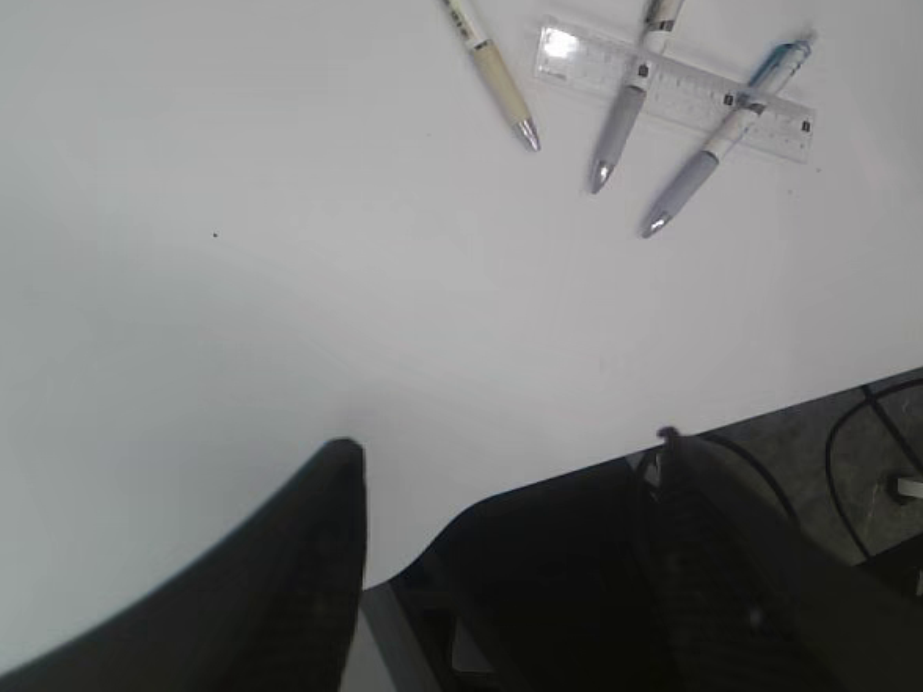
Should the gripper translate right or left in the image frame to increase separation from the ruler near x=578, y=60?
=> left
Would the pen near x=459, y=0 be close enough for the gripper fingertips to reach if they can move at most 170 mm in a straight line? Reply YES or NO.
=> NO
